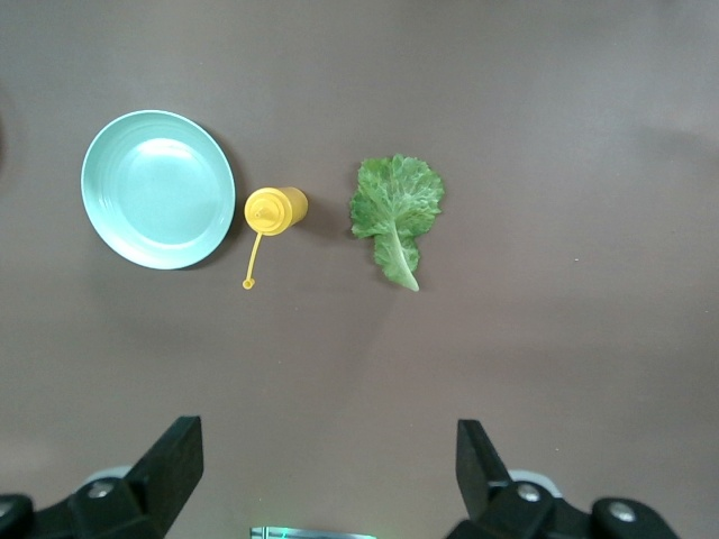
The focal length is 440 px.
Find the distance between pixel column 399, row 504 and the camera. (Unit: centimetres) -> 66.0
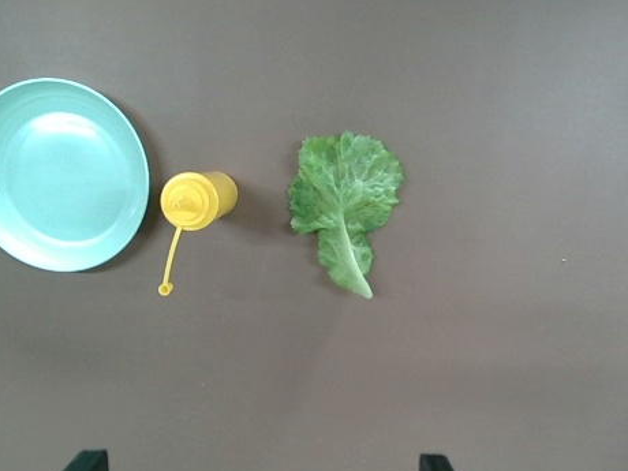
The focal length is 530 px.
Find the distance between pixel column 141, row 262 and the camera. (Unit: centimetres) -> 58.6
